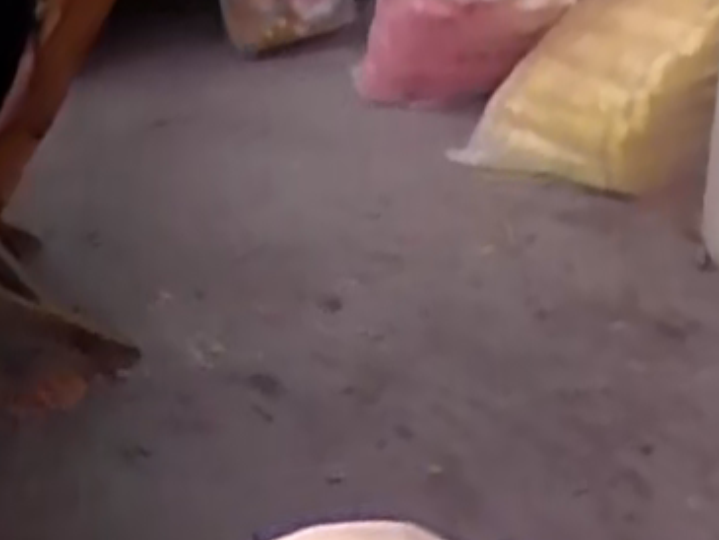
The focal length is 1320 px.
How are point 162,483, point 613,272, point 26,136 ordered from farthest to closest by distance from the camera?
point 613,272 > point 162,483 > point 26,136

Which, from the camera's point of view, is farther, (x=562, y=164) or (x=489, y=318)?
(x=562, y=164)

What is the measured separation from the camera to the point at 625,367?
1357 millimetres

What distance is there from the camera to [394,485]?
1.27 m

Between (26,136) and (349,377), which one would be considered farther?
(349,377)

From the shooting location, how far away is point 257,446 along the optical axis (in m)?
1.29

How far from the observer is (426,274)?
4.626 feet

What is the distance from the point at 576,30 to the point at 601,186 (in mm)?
186

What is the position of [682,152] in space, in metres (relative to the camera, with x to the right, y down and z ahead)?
(0.366, -0.133, 1.494)

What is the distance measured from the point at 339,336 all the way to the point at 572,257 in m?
0.28

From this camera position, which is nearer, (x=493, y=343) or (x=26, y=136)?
(x=26, y=136)

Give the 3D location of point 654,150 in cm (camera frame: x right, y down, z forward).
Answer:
(33.5, -13.5, 149.7)

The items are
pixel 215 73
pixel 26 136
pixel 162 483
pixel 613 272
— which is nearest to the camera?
pixel 26 136

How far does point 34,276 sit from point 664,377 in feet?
2.31

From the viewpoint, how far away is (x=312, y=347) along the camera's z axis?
1.35m

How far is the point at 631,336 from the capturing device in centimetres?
137.5

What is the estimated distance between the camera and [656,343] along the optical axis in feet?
4.54

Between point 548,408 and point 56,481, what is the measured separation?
48.1 centimetres

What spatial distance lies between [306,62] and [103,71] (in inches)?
13.14

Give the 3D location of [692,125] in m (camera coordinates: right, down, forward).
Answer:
(0.376, -0.163, 1.490)

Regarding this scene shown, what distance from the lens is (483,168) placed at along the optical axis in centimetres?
156.7

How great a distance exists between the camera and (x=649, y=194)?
150.2 centimetres

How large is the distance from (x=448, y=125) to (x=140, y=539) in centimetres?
80.4
